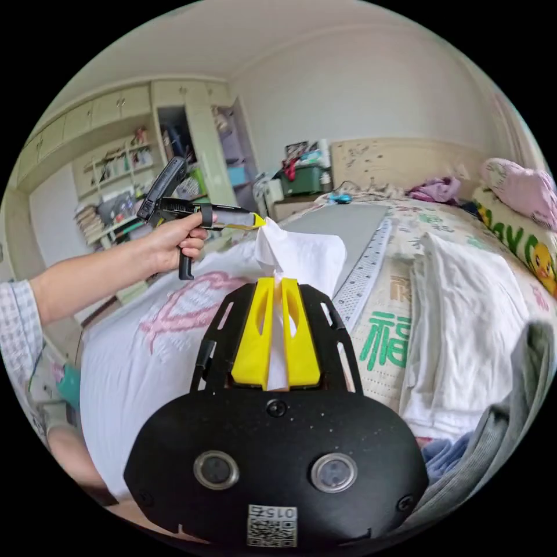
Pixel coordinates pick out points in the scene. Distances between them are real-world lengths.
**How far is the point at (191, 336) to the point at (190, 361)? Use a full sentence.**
The distance of the point at (191, 336) from the point at (190, 361) is about 64 millimeters.

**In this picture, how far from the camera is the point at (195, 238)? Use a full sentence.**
From the lens, the point at (195, 238) is about 232 millimeters away.

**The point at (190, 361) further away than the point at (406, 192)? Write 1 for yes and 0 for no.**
0

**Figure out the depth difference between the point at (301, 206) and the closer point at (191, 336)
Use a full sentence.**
The point at (301, 206) is farther from the camera than the point at (191, 336) by 1478 millimeters.

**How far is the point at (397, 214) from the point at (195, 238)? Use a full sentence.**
In the real scene, the point at (397, 214) and the point at (195, 238) are separated by 1109 millimeters, point to point.

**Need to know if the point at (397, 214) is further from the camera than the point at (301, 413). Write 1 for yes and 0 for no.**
1

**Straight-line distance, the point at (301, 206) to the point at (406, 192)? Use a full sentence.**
Going straight from the point at (301, 206) to the point at (406, 192) covers 1203 millimeters.

